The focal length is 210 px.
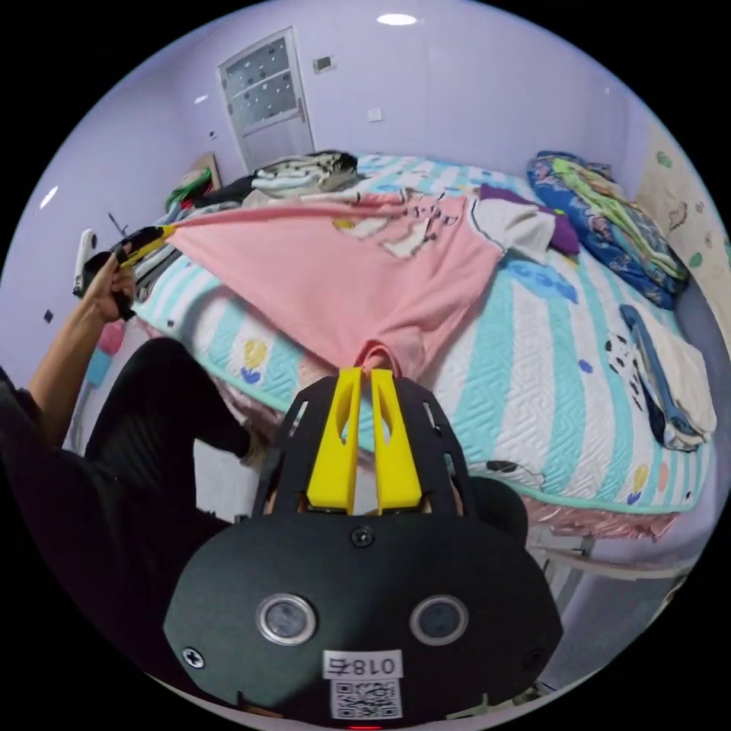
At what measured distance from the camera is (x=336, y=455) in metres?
0.071

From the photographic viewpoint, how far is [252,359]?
273 millimetres

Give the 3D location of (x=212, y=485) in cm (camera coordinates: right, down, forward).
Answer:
(-56.7, 41.2, 59.8)

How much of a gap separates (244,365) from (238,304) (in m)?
0.113

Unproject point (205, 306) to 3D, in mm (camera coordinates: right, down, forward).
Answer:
(-299, -121, 317)

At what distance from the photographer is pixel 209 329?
11.82 inches

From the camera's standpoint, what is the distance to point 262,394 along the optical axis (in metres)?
0.261

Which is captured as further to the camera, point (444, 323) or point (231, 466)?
point (231, 466)

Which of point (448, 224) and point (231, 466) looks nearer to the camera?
point (448, 224)

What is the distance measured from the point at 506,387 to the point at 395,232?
0.335 metres

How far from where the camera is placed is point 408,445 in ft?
0.248

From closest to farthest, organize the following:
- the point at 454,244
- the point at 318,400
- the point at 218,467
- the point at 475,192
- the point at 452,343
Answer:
1. the point at 318,400
2. the point at 452,343
3. the point at 454,244
4. the point at 475,192
5. the point at 218,467

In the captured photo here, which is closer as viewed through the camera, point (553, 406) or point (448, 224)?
point (553, 406)

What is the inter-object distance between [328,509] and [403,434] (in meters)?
0.039

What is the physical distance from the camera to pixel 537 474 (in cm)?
17.4

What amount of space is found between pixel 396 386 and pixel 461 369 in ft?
0.475

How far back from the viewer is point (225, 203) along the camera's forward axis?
0.501m

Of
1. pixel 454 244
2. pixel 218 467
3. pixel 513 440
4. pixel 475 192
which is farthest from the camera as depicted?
pixel 218 467

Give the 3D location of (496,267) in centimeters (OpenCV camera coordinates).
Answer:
(22.4, -18.3, 31.0)

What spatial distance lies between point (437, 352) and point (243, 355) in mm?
260

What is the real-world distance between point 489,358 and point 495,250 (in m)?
0.232

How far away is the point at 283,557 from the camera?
0.125 feet

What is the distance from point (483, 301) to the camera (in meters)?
0.266
